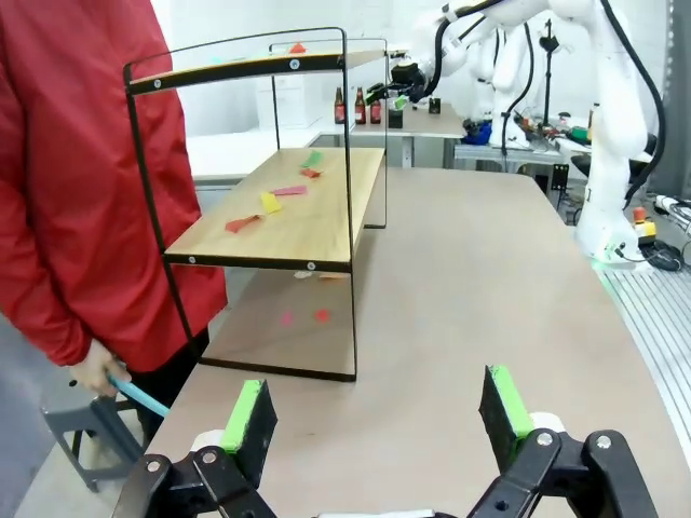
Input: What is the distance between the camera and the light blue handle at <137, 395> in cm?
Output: 61.3 cm.
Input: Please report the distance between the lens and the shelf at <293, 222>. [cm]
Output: 42.6 cm.
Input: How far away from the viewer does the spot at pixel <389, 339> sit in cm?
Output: 49.9 cm.
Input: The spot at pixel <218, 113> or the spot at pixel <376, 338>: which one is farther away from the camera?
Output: The spot at pixel <218, 113>.
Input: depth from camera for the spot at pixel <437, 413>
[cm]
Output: 39.2 cm.
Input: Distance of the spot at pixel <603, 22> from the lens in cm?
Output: 61.4 cm.
